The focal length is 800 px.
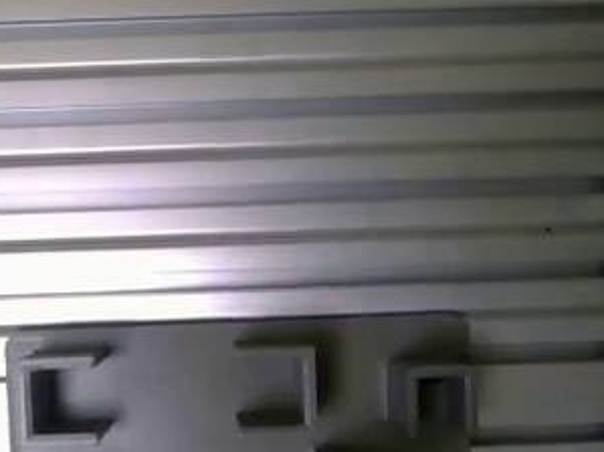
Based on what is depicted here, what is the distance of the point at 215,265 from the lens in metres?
0.37

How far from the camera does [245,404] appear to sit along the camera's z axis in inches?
14.34

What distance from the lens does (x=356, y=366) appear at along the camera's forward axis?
0.37 m

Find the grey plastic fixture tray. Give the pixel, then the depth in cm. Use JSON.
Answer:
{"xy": [180, 424], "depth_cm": 36.0}

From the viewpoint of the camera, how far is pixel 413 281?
0.39m

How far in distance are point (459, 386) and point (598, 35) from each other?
17.8cm

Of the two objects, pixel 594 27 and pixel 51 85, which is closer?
pixel 51 85

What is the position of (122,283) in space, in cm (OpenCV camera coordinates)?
(-8.4, 2.7, 36.8)

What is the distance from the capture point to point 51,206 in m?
0.37

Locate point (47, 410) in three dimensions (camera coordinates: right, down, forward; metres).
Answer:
(-0.114, 0.083, 0.342)

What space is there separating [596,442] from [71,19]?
31.9 centimetres

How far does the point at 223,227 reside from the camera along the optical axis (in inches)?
14.79

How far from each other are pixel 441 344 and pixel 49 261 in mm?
188

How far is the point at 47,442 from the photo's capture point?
31.9cm

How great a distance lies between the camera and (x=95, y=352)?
35.7 centimetres

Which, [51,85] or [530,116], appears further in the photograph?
[530,116]

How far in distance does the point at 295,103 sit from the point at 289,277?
80mm

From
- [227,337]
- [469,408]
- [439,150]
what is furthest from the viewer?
[439,150]
